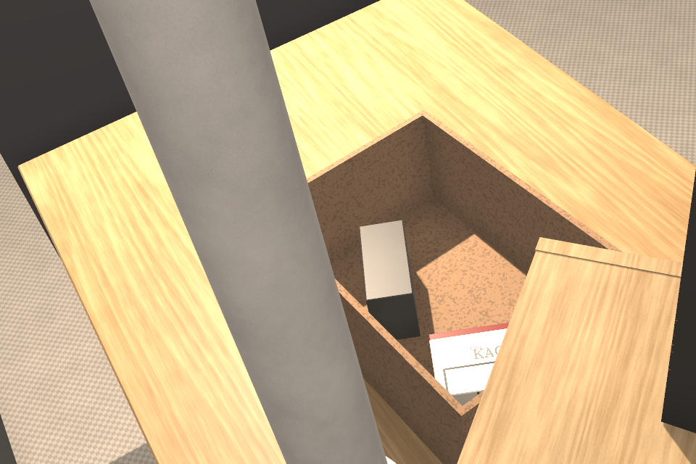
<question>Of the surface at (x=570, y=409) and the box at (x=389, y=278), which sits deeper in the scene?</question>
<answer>The box at (x=389, y=278).</answer>
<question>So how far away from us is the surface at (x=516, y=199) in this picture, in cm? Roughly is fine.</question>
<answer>86 centimetres.</answer>
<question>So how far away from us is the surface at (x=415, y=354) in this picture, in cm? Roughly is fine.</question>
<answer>87 centimetres.</answer>
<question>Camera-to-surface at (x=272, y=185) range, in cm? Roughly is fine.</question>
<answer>39 centimetres.</answer>
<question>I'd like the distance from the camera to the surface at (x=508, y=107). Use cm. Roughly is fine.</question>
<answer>110 centimetres.</answer>
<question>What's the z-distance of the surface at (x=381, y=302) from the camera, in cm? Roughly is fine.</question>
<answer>85 centimetres.</answer>
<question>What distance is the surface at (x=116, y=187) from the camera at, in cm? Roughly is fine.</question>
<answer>112 centimetres.</answer>
